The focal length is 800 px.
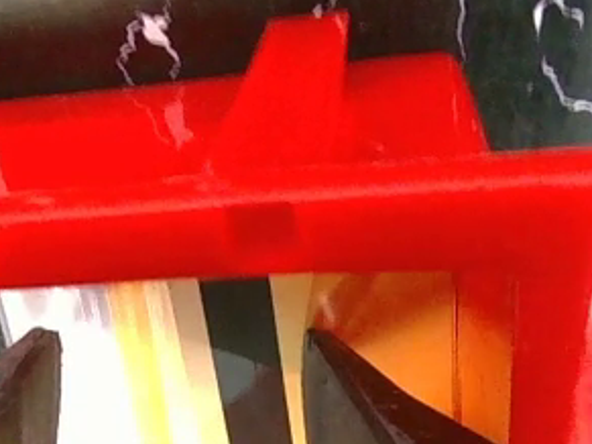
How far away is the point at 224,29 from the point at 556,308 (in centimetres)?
8.6

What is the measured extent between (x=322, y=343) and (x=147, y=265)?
0.053m

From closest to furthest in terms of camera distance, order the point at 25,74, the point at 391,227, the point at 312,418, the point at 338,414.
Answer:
the point at 391,227
the point at 338,414
the point at 312,418
the point at 25,74

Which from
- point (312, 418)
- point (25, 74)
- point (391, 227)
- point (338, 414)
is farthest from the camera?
point (25, 74)

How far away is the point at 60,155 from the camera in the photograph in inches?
5.06

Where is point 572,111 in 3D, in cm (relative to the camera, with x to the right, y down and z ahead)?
(5.0, -2.0, 15.4)

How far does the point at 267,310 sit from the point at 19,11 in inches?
2.99

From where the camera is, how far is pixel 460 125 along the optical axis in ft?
0.404

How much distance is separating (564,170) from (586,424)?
0.116 ft

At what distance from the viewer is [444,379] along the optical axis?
15.4cm

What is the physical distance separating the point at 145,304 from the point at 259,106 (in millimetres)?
60

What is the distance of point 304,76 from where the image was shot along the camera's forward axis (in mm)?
122

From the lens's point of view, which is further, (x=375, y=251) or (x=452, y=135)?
(x=452, y=135)

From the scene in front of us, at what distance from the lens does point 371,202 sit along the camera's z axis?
0.274ft

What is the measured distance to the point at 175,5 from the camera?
150 millimetres

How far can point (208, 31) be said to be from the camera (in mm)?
152

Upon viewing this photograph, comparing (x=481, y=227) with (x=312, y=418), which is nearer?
(x=481, y=227)

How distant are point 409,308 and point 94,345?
6.6 centimetres

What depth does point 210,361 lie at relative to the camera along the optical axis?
160 millimetres

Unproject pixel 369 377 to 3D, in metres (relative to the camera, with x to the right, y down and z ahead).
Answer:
(0.010, 0.022, 0.116)

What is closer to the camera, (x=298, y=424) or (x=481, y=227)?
(x=481, y=227)

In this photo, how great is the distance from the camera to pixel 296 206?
84mm

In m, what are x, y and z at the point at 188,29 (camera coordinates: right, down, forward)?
(-0.021, -0.037, 0.152)
